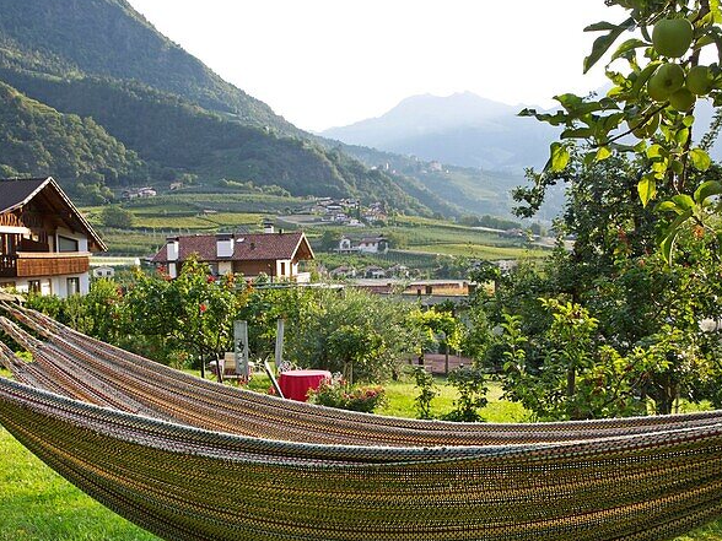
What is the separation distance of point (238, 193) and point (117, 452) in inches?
2259

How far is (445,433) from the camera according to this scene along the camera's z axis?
1.69 meters

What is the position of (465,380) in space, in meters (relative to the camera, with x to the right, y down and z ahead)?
(0.73, 0.79, 5.26)

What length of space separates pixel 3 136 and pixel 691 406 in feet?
172

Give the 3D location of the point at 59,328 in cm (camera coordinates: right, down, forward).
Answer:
(-103, 20, 247)

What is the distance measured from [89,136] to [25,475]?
188 feet

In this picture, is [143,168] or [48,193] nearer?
[48,193]

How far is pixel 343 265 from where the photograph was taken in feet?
138

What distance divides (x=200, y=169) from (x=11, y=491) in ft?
199

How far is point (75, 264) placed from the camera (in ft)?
63.8

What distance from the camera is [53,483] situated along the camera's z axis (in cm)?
333

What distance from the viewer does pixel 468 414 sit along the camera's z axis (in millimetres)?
5173

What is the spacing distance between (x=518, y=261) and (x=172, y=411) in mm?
7074

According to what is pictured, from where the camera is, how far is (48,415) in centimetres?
150

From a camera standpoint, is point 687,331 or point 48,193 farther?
point 48,193

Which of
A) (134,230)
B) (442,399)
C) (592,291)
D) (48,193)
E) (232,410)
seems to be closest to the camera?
(232,410)

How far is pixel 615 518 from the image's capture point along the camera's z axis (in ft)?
3.94

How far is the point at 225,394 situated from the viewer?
209 centimetres

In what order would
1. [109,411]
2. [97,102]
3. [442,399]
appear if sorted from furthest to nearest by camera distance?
[97,102] → [442,399] → [109,411]

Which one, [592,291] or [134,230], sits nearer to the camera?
[592,291]

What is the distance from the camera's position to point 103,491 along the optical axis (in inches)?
61.8

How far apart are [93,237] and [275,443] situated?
20865 mm

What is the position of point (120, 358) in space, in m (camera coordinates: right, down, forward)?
(-0.77, 0.28, 2.31)
